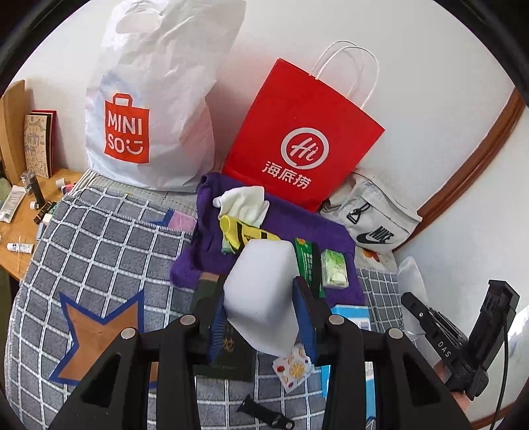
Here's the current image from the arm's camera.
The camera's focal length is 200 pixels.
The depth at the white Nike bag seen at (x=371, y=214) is 444 mm.
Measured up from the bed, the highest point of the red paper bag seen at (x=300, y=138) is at 260 mm.
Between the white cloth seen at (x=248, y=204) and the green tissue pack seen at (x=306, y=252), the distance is 156 mm.
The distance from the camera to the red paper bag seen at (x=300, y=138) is 314 mm.
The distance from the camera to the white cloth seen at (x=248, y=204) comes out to 337 mm.
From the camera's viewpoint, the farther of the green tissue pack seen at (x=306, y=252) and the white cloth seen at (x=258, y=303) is the green tissue pack.
